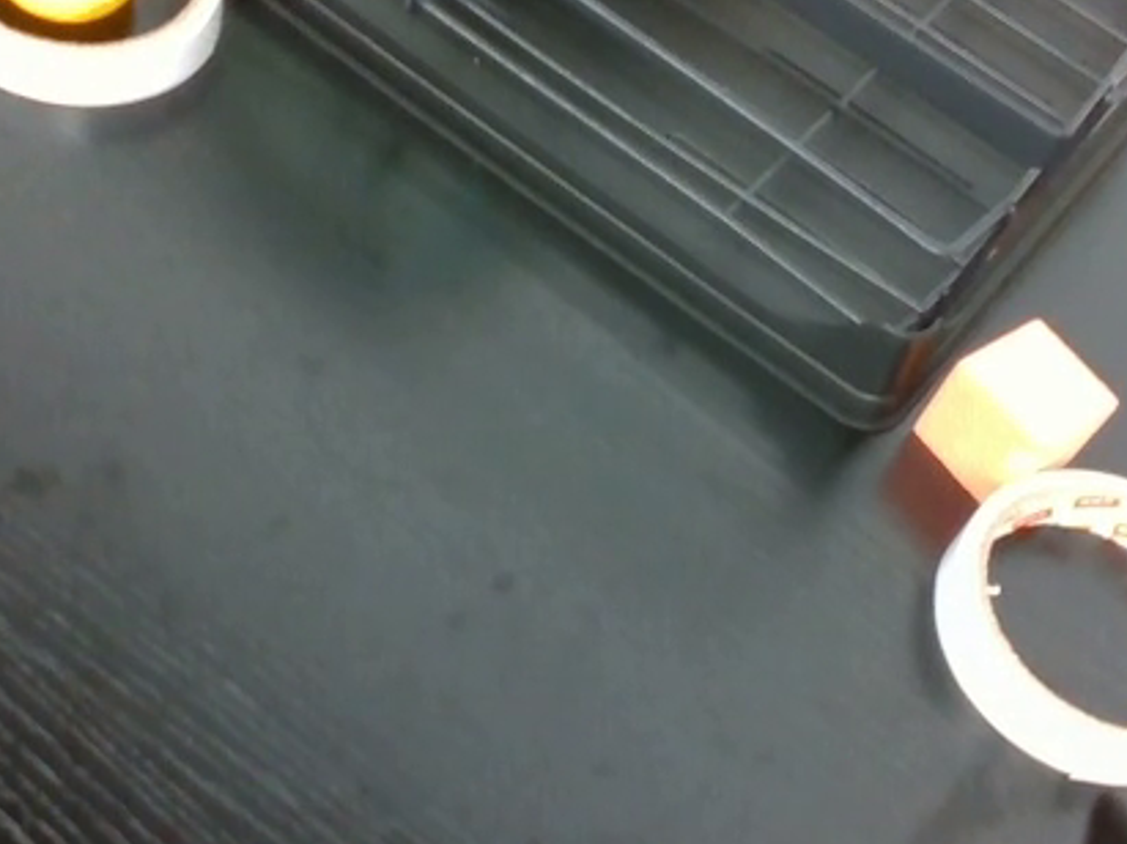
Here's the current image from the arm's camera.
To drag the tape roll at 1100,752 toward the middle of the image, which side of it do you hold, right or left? left
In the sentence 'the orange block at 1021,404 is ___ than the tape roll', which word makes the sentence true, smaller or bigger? smaller
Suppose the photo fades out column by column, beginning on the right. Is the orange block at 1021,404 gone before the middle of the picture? yes
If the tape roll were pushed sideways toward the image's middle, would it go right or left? left
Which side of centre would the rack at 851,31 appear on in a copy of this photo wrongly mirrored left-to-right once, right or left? left
